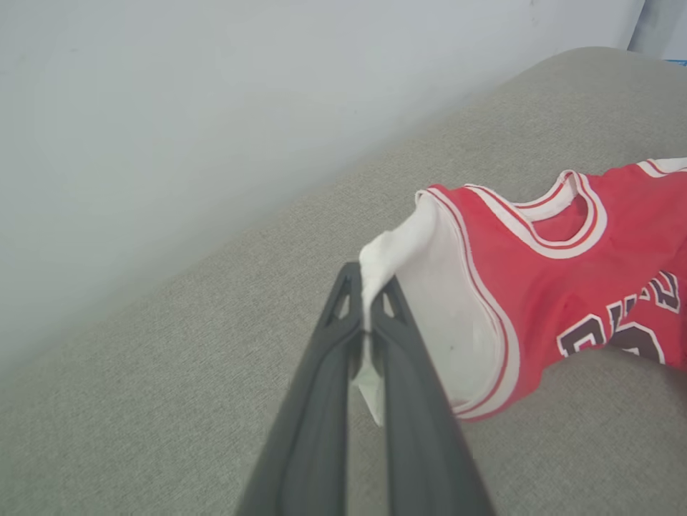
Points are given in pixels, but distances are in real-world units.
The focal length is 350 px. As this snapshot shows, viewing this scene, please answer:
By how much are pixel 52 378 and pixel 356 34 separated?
52.8 cm

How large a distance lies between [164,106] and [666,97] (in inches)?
24.63

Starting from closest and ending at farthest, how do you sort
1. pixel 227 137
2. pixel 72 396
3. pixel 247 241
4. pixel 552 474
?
1. pixel 552 474
2. pixel 72 396
3. pixel 247 241
4. pixel 227 137

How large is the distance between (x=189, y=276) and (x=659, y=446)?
41.0cm

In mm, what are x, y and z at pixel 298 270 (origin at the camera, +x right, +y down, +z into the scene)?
(-41, 12, 337)

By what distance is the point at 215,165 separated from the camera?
49.9cm

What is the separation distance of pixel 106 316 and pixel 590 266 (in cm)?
43.7

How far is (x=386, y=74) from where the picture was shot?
54.5 centimetres

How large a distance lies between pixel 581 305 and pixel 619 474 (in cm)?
10.2

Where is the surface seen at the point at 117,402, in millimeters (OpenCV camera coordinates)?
(-179, 115, 295)

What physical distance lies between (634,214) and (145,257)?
0.584m

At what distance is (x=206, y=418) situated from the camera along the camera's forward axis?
0.876 ft

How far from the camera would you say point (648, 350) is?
0.204 meters

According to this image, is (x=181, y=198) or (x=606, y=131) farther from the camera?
(x=181, y=198)

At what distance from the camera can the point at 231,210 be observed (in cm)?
55.2

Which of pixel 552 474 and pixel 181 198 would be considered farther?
pixel 181 198

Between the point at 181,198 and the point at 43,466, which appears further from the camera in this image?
the point at 181,198

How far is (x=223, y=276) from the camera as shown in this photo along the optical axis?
36.1 cm

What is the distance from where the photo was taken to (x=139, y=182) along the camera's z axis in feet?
1.513

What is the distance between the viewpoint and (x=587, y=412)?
0.696 ft

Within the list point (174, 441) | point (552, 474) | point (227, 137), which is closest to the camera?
point (552, 474)

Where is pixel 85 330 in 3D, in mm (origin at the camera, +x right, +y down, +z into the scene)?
(-253, 72, 367)

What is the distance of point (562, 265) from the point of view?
23.0 cm
